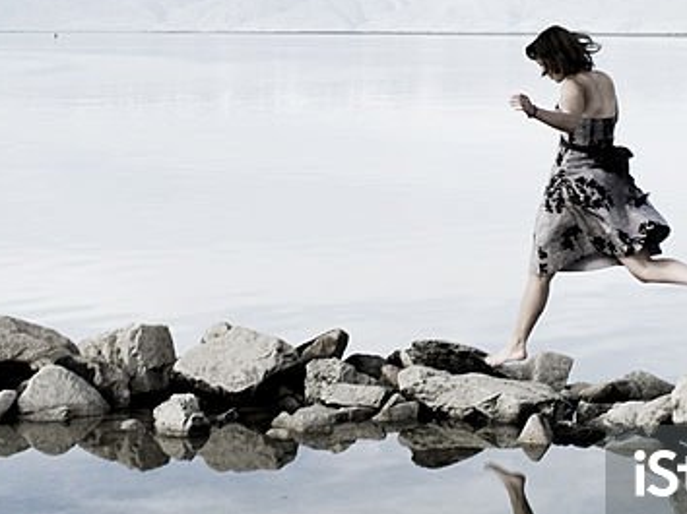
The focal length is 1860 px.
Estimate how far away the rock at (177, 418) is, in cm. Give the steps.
Edges: (151, 420), (209, 420)
True size ≈ 32.4 cm
Size in the image = 209 − 151 = 58 px
Distance from the camera = focal length × true size / size in the image = 1860 × 32.4 / 58 = 1039.0 cm
